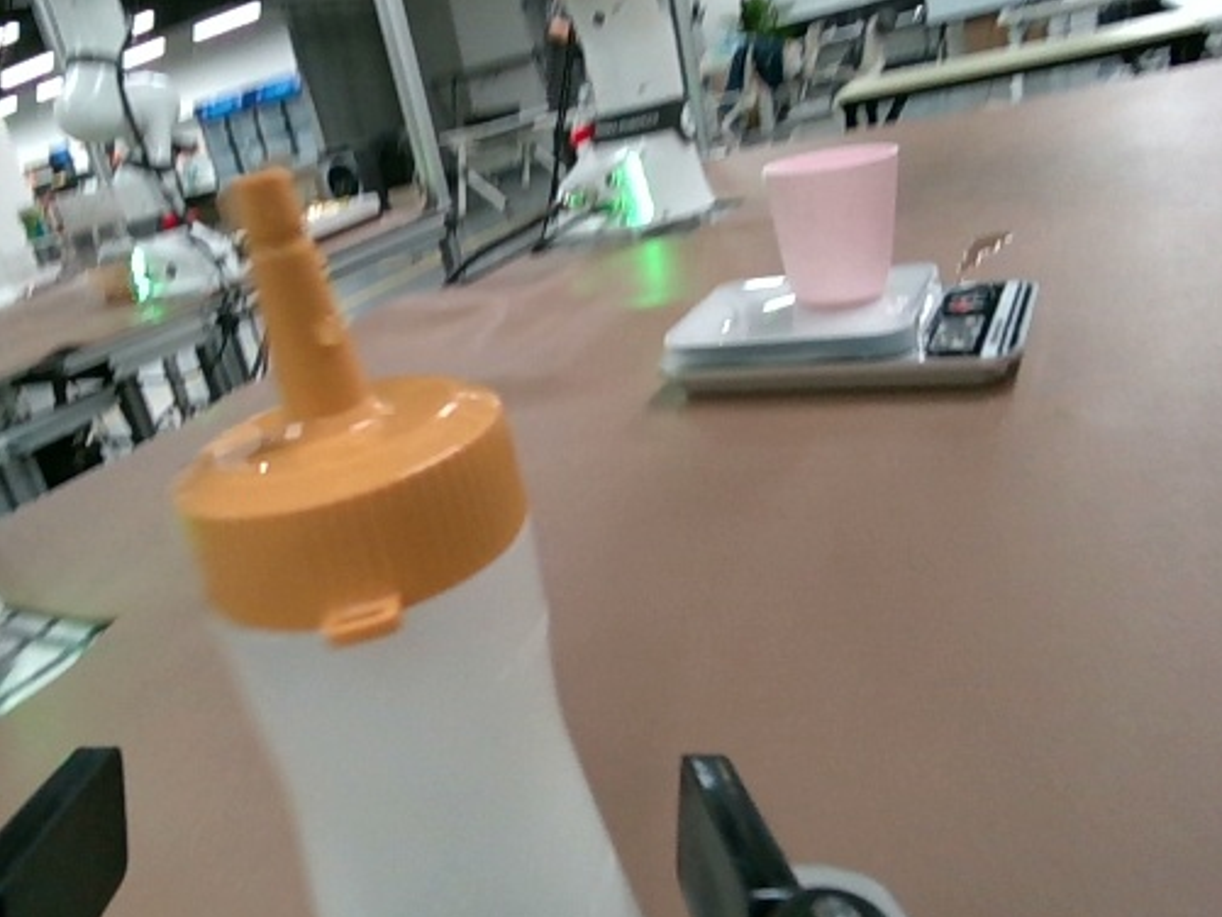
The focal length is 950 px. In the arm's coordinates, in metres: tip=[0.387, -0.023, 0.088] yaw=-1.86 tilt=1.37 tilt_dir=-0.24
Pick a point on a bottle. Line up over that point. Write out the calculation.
Bottle: pixel (418, 693)
Where the gripper would land: (409, 772)
Gap right in the picture ≈ 0.011 m
Gap up in the picture ≈ -0.022 m (measured in the arm's xy plane; from this camera angle, the point appears above the landing spot)
Picture right, in the arm's axes = (cos(yaw), sin(yaw)) = (cos(-1.86), sin(-1.86)) = (-0.285, -0.958)
Picture up, in the arm's axes = (-sin(yaw), cos(yaw)) = (0.958, -0.285)
Move = gap right · picture right + gap up · picture up = 0.011 · (-0.285, -0.958) + (-0.022) · (0.958, -0.285) = (-0.024, -0.004) m
Target = tip + move = (0.387, -0.023) + (-0.024, -0.004) = (0.363, -0.027) m
Length of the move = √((-0.024)² + (-0.004)²) = 0.024 m
Already lined up (within 0.02 m)? 0.024 ≥ 0.02, so no
